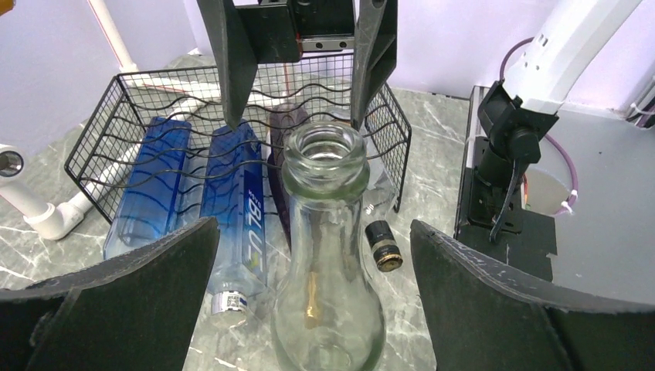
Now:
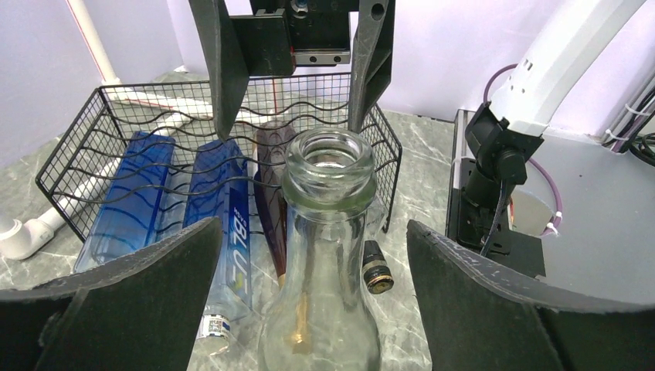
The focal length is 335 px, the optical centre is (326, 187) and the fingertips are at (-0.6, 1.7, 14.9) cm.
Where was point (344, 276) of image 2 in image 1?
[347, 256]
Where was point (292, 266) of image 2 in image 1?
[297, 248]
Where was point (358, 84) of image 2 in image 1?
[359, 73]
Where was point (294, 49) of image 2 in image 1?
[300, 36]
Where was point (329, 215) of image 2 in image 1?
[328, 203]
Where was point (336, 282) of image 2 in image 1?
[340, 261]
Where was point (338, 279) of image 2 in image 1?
[342, 259]
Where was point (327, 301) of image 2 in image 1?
[334, 279]
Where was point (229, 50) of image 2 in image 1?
[237, 40]
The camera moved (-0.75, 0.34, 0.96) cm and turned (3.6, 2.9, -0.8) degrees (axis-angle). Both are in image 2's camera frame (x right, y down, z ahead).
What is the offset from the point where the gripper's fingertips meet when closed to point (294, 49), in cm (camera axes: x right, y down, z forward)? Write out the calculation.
In image 1: (300, 36)
Lens distortion: small, but the shift is too small to rely on once the turn is undone
Estimated depth ≈ 27.0 cm
Right of the camera = (x − centre x) × depth ÷ focal length = (294 − 326) × 27.0 ÷ 335 = -2.6 cm
Down from the camera = (y − centre y) × depth ÷ focal length = (49 − 187) × 27.0 ÷ 335 = -11.1 cm
From the fingertips = (right, down, depth) − fingertips = (-2.6, -11.1, 27.0) − (-0.6, 1.7, 14.9) = (-2.0, -12.8, 12.1) cm
Would closing now pinch that exact spot? no
